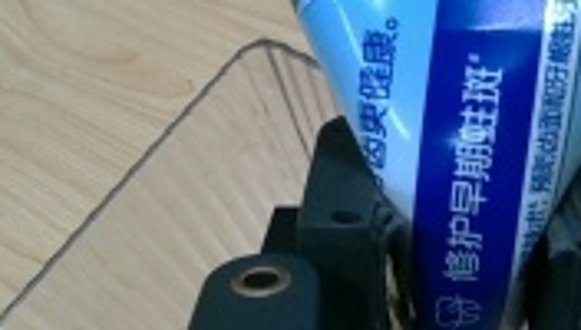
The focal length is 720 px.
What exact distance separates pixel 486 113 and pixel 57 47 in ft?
1.08

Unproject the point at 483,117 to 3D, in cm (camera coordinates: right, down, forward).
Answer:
(2.1, -0.5, 7.6)

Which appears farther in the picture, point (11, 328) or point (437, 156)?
point (11, 328)

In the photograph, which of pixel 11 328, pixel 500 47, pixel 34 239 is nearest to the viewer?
pixel 500 47

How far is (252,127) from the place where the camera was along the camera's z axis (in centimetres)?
17.2

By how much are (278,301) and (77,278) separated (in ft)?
0.32

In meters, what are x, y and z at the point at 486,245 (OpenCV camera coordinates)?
(0.022, 0.009, 0.080)

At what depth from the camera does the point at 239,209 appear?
0.600ft

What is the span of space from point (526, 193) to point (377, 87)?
0.02 metres

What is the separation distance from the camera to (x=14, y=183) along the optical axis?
1.070 feet

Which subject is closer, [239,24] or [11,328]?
[11,328]

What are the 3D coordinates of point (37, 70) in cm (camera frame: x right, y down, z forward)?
(-12.0, -4.6, 36.6)

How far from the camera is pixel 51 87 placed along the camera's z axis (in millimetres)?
355

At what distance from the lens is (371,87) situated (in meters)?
0.08

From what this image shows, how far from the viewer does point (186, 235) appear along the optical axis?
175mm

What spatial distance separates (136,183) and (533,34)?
105 mm

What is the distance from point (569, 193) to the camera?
0.261 feet

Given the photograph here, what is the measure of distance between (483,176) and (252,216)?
114mm

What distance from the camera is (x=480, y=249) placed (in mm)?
80

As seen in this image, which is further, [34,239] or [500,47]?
[34,239]

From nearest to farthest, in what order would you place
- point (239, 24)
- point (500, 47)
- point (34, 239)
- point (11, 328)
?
point (500, 47), point (11, 328), point (34, 239), point (239, 24)

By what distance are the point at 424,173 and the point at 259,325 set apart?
26mm

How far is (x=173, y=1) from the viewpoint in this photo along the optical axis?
1.219 ft
